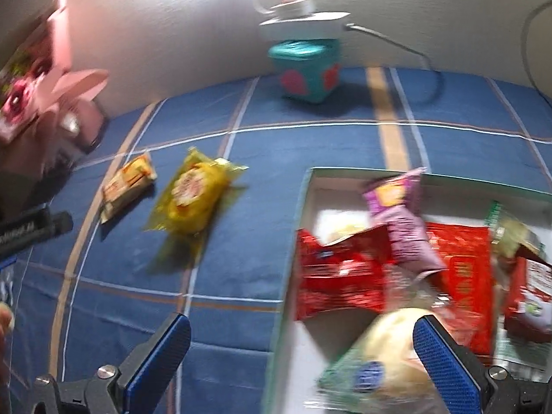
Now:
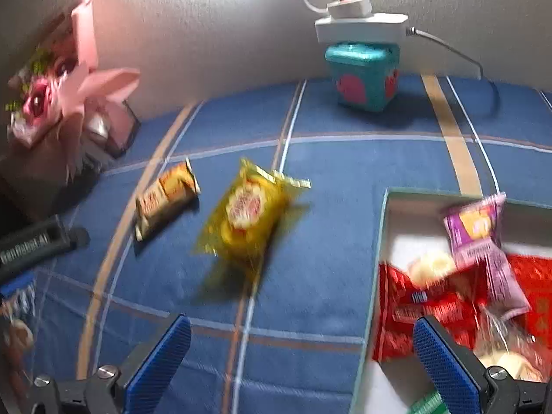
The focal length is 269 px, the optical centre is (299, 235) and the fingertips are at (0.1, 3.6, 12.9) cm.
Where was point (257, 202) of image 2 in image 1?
[199, 183]
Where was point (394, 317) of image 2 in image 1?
[310, 278]
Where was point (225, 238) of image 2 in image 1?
[172, 215]
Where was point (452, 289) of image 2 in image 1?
[359, 250]
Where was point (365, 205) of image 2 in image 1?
[296, 183]
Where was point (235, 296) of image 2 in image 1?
[181, 266]
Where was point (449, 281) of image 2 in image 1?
[356, 243]
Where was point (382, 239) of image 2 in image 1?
[304, 211]
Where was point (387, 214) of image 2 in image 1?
[312, 189]
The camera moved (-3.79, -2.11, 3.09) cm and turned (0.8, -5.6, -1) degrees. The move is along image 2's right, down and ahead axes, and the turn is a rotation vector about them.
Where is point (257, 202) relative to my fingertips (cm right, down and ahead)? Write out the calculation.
Match in image 1: (199, 183)
Lens distortion: too large to triangulate
Depth by eye ≈ 22.7 cm
Right of the camera = (x - centre x) * depth / focal length = (257 - 299) * 22.7 / 269 = -3.5 cm
Down from the camera = (y - centre y) * depth / focal length = (202 - 235) * 22.7 / 269 = -2.8 cm
Offset = (right, down, depth) - fingertips = (-3.5, -2.8, 22.7) - (0.1, 3.6, 12.9) = (-3.6, -6.4, 9.8) cm
Between the fingers? no
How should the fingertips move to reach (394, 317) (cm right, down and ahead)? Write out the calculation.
Match in image 1: (310, 278)
Lens distortion: too large to triangulate
Depth by eye ≈ 16.7 cm
Right of the camera ≈ 6.5 cm
Down from the camera ≈ 5.6 cm
Offset = (right, down, depth) - fingertips = (6.5, 5.6, 16.7) - (0.1, 3.6, 12.9) = (6.4, 2.0, 3.8) cm
Between the fingers? no
